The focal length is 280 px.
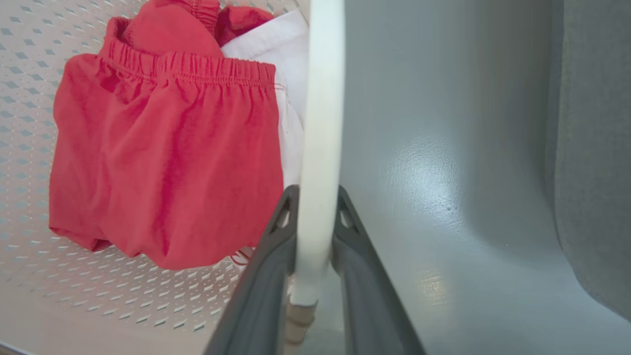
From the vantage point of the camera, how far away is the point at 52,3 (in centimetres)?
17.8

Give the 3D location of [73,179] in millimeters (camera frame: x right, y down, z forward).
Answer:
(-178, 2, 191)

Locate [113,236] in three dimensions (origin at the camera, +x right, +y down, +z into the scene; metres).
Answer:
(-0.134, 0.040, 0.176)

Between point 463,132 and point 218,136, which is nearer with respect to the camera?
point 218,136

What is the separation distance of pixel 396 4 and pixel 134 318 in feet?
0.920

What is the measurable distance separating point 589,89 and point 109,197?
1.049ft

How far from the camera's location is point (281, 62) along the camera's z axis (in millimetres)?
171

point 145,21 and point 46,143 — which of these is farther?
point 46,143

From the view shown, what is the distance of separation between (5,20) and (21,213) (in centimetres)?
14.5

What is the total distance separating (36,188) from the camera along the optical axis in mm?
207

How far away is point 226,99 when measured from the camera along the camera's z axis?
0.156 metres

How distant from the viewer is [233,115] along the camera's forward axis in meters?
0.155

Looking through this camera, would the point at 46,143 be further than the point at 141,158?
Yes

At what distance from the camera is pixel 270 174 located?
163 mm

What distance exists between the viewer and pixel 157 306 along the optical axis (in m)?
0.163

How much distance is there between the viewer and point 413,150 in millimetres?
223

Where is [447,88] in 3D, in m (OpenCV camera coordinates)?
(0.102, -0.069, 0.214)

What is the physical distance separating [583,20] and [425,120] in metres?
0.121

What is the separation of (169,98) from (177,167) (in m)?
0.039

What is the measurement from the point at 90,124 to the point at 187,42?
0.098m

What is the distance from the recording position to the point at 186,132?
0.154 metres
